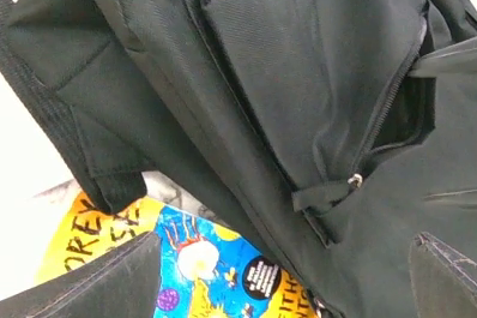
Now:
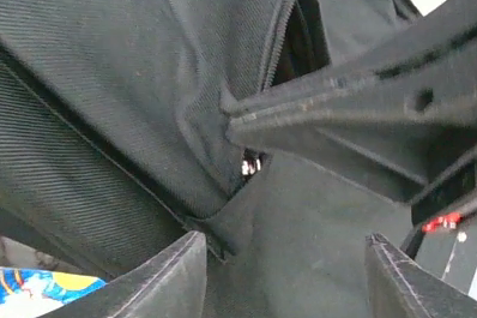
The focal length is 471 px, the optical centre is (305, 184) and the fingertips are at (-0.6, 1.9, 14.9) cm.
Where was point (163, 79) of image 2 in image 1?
[310, 114]
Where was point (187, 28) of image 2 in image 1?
[331, 81]
